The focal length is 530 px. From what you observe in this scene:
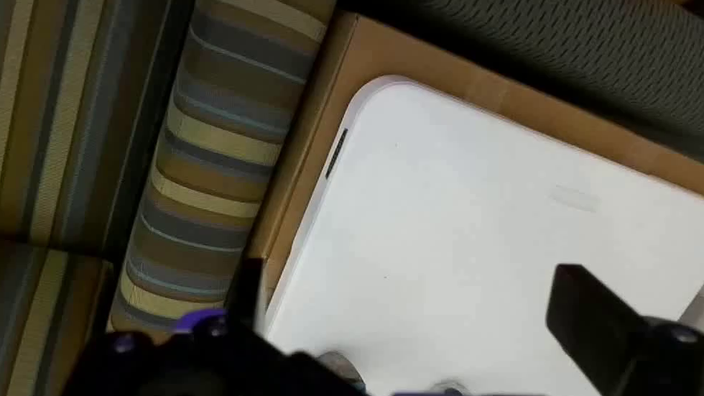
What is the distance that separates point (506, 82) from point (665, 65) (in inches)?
8.76

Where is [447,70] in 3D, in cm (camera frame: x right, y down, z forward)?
(10.1, -13.7, 58.0)

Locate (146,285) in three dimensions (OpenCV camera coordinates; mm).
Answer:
(-233, 99, 580)

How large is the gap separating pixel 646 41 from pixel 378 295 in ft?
1.43

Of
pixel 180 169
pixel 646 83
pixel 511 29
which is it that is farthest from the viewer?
pixel 646 83

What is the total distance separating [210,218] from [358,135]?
0.18 metres

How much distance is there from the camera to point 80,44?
0.64 meters

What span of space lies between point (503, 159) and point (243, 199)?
29.0 cm

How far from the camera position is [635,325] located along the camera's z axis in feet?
0.43

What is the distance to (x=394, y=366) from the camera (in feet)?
2.19

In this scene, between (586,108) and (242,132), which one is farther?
(586,108)

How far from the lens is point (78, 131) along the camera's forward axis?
2.231 ft

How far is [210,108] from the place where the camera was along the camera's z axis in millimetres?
539

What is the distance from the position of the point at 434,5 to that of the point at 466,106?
0.389ft

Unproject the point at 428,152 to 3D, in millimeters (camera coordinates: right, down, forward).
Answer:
(80, -48, 568)

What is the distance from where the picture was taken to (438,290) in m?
0.64

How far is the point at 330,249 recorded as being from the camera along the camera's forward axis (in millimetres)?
577

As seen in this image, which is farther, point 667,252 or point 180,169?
point 667,252

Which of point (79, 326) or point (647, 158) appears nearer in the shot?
point (79, 326)

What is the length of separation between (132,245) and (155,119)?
196mm

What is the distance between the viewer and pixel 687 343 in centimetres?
11.7

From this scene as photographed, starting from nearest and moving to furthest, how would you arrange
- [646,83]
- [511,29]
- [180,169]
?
[180,169], [511,29], [646,83]

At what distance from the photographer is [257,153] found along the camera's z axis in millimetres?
568
